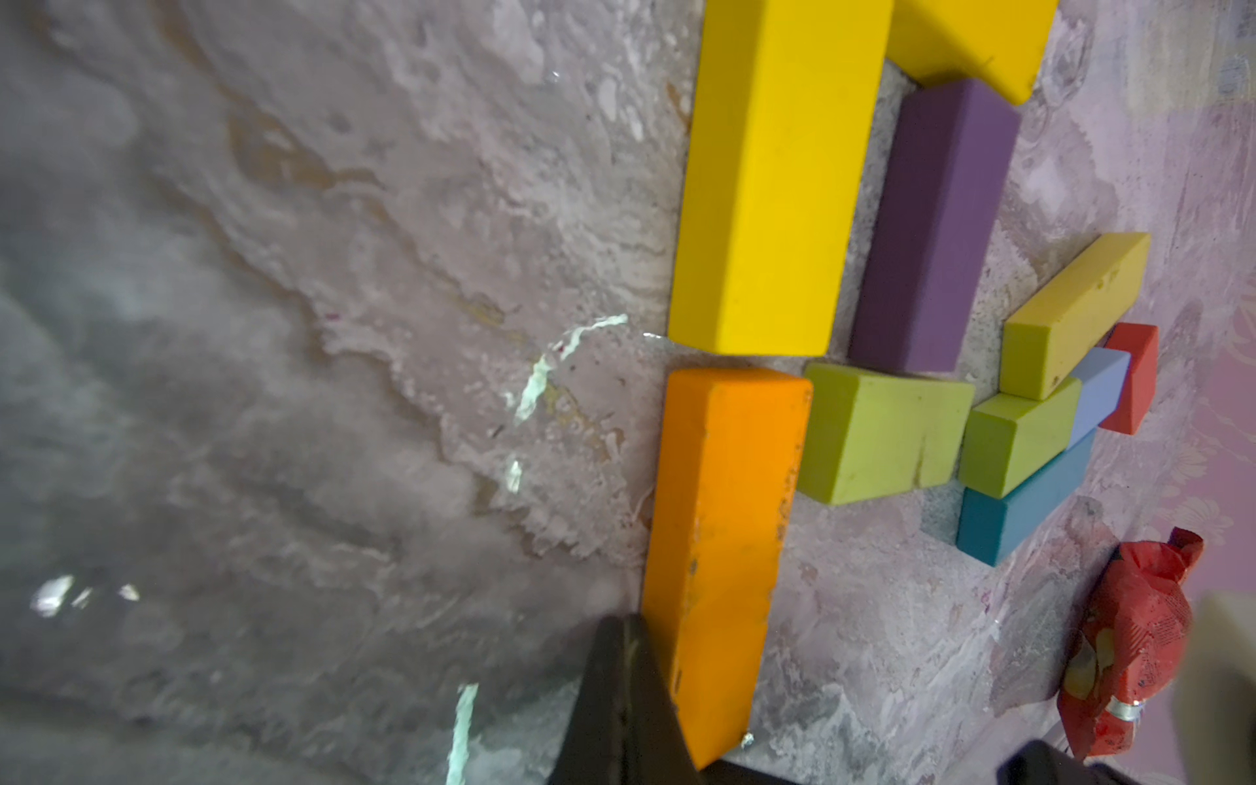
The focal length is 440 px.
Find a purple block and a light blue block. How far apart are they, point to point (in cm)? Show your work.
Purple block: pixel (937, 231), depth ≈ 10.0 cm
Light blue block: pixel (1101, 394), depth ≈ 19.7 cm
Offset across the image ≈ 14.8 cm
Depth offset = 19.7 - 10.0 = 9.7 cm
Total distance = √(offset across the image² + depth offset²) = √(14.8² + 9.7²) = 17.7 cm
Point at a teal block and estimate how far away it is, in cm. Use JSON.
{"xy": [1026, 502], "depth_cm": 17.7}
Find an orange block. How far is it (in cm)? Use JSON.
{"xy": [720, 543], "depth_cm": 8.6}
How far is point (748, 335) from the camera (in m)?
0.076
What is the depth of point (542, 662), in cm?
8.9
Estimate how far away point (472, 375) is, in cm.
6.9
